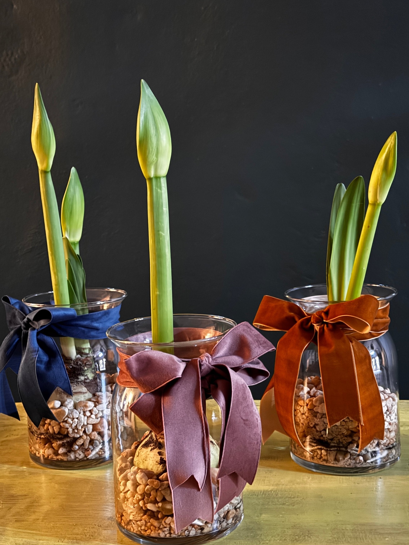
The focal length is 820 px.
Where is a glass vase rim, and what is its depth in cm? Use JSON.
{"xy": [172, 344], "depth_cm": 86.0}
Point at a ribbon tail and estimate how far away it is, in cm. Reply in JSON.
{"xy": [188, 449], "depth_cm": 82.7}
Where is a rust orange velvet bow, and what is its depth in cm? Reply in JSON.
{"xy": [332, 361], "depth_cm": 99.0}
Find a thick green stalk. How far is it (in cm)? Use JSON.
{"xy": [56, 252], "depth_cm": 107.9}
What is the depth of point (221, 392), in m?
0.85
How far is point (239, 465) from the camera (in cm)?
85.2
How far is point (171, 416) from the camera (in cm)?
83.1
